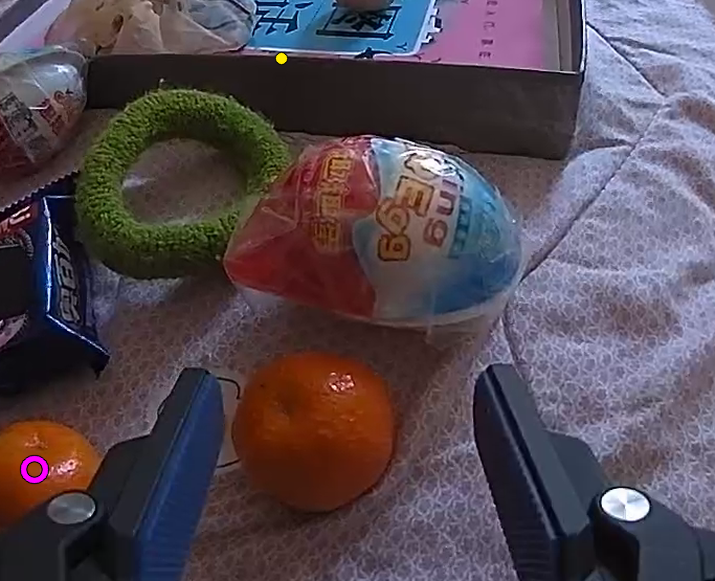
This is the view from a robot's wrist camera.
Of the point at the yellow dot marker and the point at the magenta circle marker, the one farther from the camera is the point at the yellow dot marker.
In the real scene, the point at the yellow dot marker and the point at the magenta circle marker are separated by 16.8 cm, point to point.
